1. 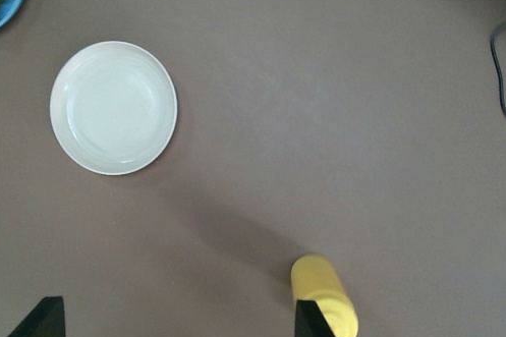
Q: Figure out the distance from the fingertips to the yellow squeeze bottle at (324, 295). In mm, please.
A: My estimate: 307 mm.
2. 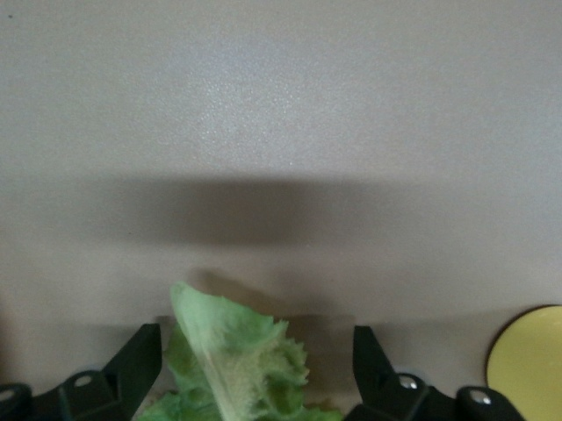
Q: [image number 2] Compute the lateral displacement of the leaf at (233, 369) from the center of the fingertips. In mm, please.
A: That's 9 mm to the left.
